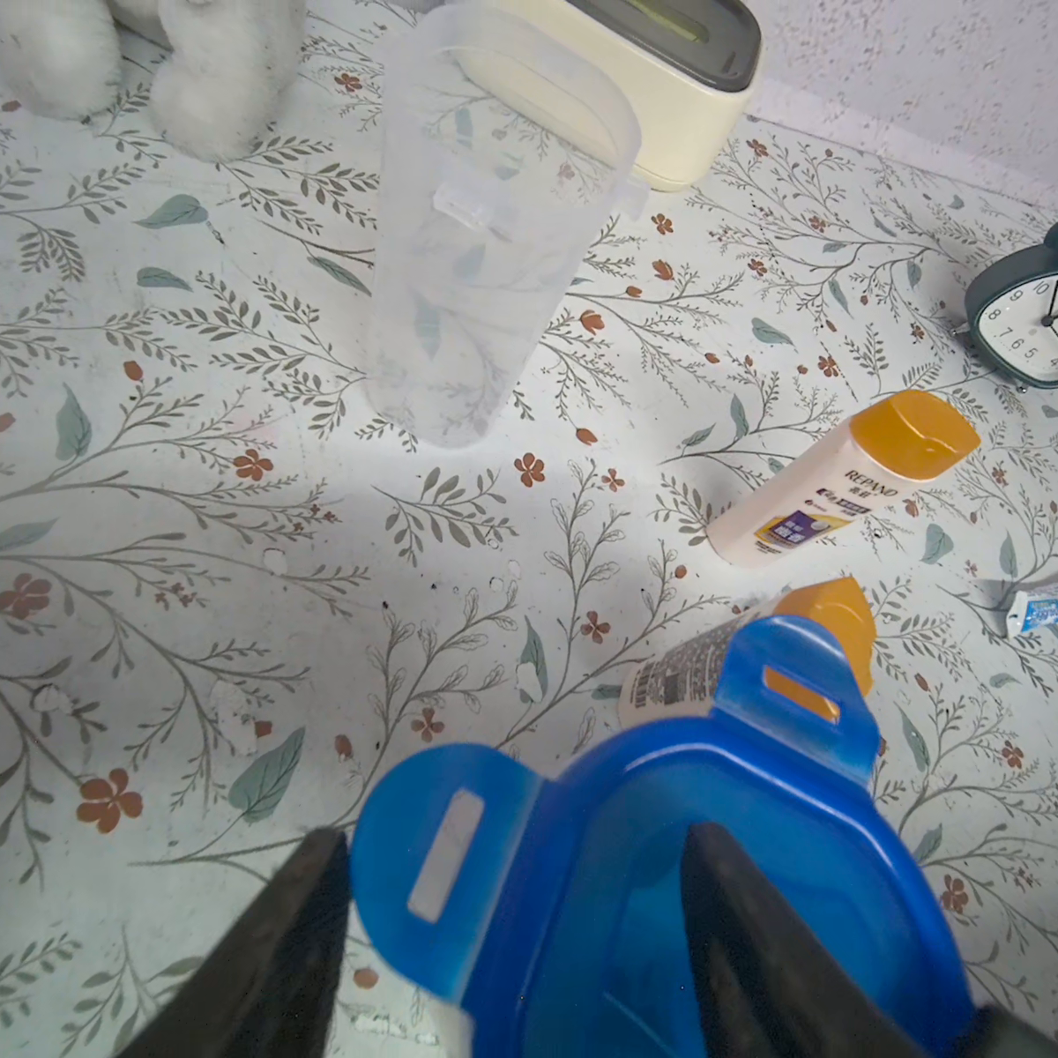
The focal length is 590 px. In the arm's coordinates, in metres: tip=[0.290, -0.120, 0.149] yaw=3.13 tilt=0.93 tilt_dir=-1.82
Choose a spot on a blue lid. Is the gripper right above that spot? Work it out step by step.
Blue lid: pixel (544, 935)
Where the gripper would land: (530, 858)
Error right in the image ~ 0.001 m
Error up in the image ~ -0.009 m
Image right, in the arm's axes = (cos(yaw), sin(yaw)) = (cos(3.13), sin(3.13)) = (-1.000, 0.012)
Image up, in the arm's axes = (-sin(yaw), cos(yaw)) = (-0.012, -1.000)
Move = error right * image right + error up * image up = 0.001 * (-1.000, 0.012) + (-0.009) * (-0.012, -1.000) = (-0.001, 0.009) m
Target = tip + move = (0.290, -0.120) + (-0.001, 0.009) = (0.289, -0.111) m
Distance to move = sqrt((-0.001)**2 + 0.009**2) = 0.009 m
Lined up (within 0.02 m)? 0.009 < 0.02, so yes
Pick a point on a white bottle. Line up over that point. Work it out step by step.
White bottle: pixel (908, 438)
Where the gripper would land: (530, 858)
Error right in the image ~ 0.154 m
Error up in the image ~ 0.120 m
Image right, in the arm's axes = (cos(yaw), sin(yaw)) = (cos(3.13), sin(3.13)) = (-1.000, 0.012)
Image up, in the arm's axes = (-sin(yaw), cos(yaw)) = (-0.012, -1.000)
Move = error right * image right + error up * image up = 0.154 * (-1.000, 0.012) + 0.120 * (-0.012, -1.000) = (-0.155, -0.118) m
Target = tip + move = (0.290, -0.120) + (-0.155, -0.118) = (0.135, -0.238) m
Distance to move = sqrt((-0.155)**2 + (-0.118)**2) = 0.195 m
Lined up to begin with (within 0.02 m)? 0.195 >= 0.02, so no
